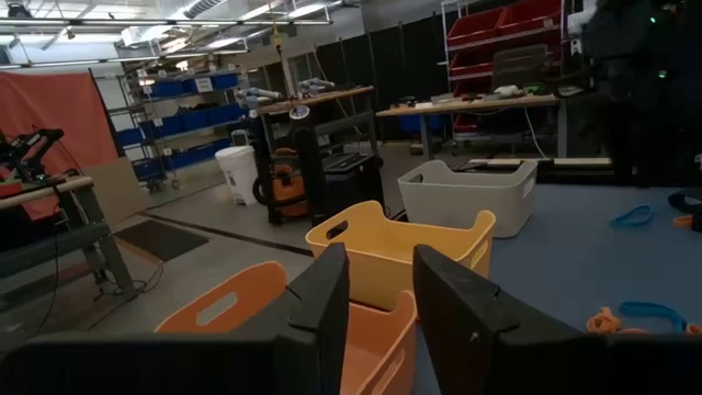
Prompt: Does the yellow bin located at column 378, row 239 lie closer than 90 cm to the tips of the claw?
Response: yes

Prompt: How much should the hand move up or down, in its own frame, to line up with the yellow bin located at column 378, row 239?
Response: down by 17.7 cm

